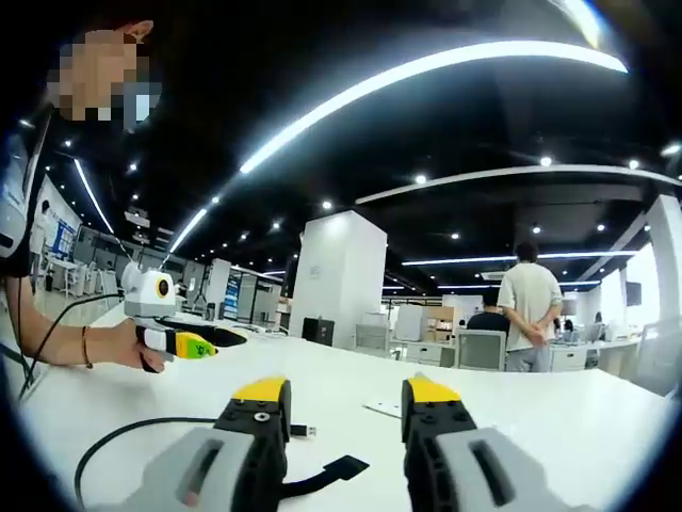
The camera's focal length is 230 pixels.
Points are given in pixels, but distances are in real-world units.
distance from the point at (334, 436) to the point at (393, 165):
2.8 meters
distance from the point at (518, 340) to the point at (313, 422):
1.4 meters
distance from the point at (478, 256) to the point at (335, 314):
3.6 meters
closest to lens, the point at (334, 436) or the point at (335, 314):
the point at (334, 436)
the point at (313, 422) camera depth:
0.3 meters
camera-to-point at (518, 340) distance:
1.1 meters
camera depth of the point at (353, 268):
3.1 meters
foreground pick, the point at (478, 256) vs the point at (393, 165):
the point at (393, 165)
